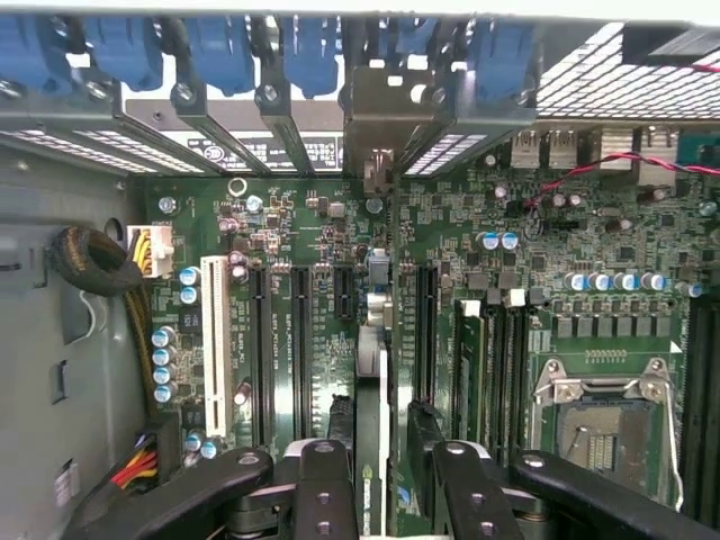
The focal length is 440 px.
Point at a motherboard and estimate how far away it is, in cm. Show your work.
Pixel: (533, 320)
Opposite edges: (157, 361), (686, 338)
Size in the image = √((686 - 157)² + (361 - 338)²) = 529 px
Real size ≈ 27.0 cm
Distance = focal length · real size / size in the image = 440 · 27.0 / 529 = 22.5 cm
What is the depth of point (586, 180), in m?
0.219
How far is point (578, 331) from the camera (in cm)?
22.1
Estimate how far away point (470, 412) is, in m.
0.224
